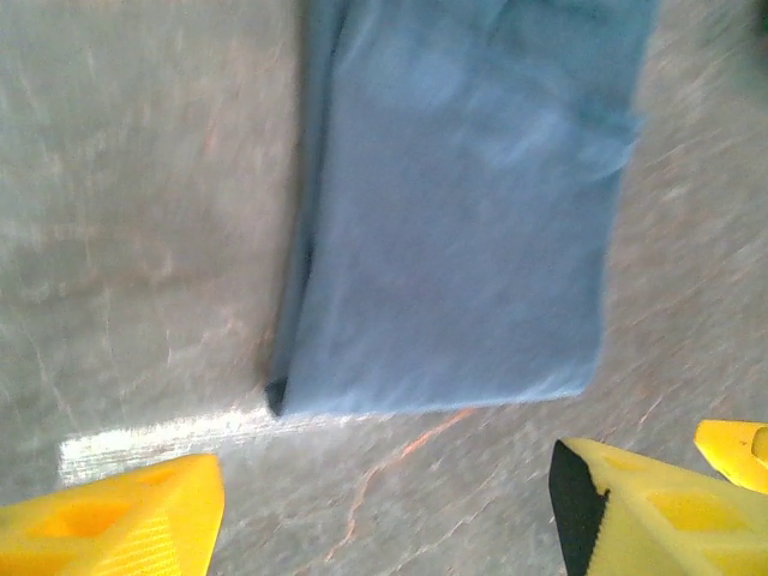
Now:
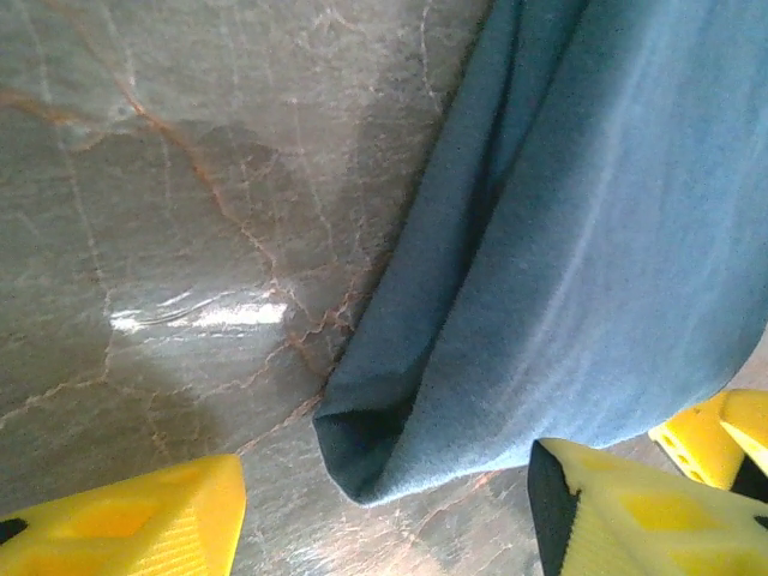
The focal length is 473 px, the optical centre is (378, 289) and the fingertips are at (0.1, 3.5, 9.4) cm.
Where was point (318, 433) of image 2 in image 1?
[266, 400]
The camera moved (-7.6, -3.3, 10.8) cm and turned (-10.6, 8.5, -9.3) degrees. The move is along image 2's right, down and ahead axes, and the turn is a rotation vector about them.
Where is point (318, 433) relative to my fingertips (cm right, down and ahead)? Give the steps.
In image 1: (266, 400)
Lens distortion: small
Corrected for the turn = (266, 400) rotated by (10.6, -8.5, 9.3) degrees = (182, 288)
Disparity in y = 288 − 433 = -145 px
Pixels from centre = 288 − 289 = -1 px
Depth = (focal length × move down − pixels from centre × move ahead) / disparity = (473 × (-3.3) − (-1) × 10.8) / (-145) = (-1560.9 − (-10.8)) / (-145) = -1550.1 / (-145) = 10.7 cm
Right of the camera = (x − centre x) × depth / focal length = (318 − 378) × 10.7 / 473 = -1.4 cm
Down from the camera = (y − centre y) × depth / focal length = (433 − 289) × 10.7 / 473 = 3.3 cm
Offset = (right, down, depth) − fingertips = (-1.4, 3.3, 10.7) − (0.1, 3.5, 9.4) = (-1.5, -0.2, 1.3) cm
If I closed now, would that point be between the fingertips? maybe
